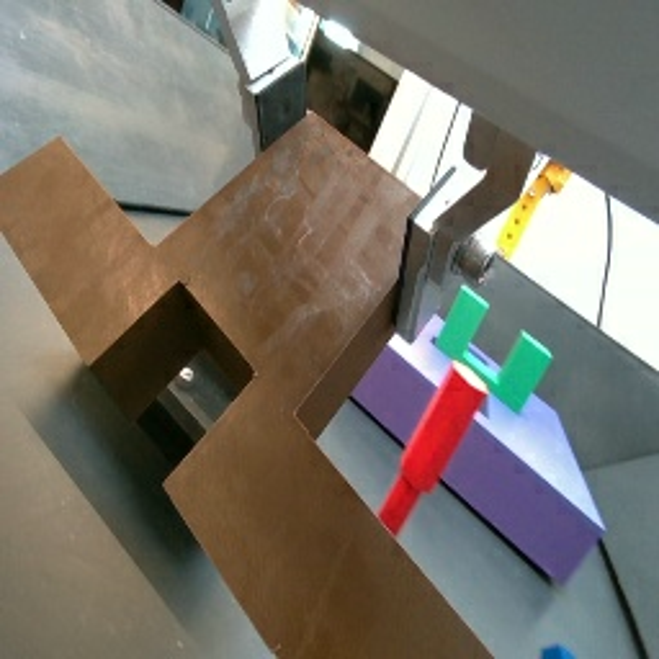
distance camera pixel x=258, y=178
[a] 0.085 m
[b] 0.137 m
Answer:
[b] 0.137 m
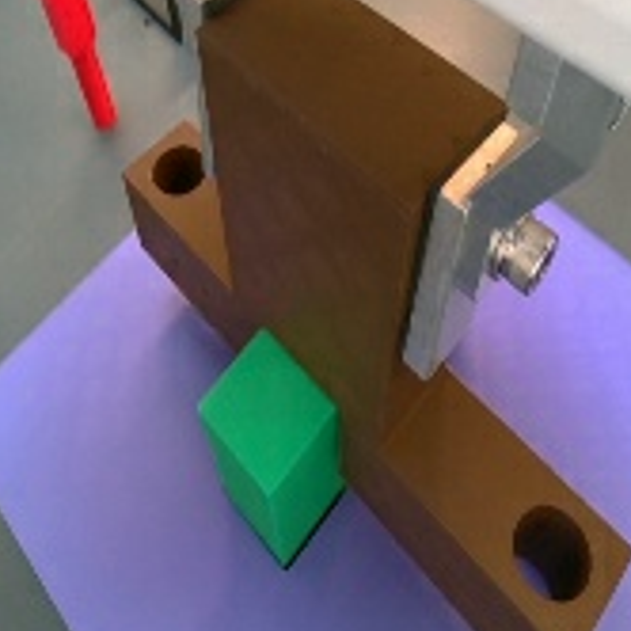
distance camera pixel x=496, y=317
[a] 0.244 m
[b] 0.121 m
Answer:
[a] 0.244 m
